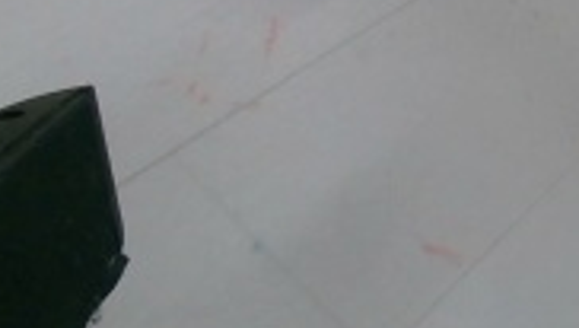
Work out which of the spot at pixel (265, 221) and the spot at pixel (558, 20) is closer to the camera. the spot at pixel (265, 221)
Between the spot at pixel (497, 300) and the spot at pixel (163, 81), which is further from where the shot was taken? the spot at pixel (163, 81)
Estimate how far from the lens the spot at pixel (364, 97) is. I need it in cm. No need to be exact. ~24 cm
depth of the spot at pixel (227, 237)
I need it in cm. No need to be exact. ~21 cm
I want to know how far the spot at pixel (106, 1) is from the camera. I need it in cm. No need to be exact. ~26 cm
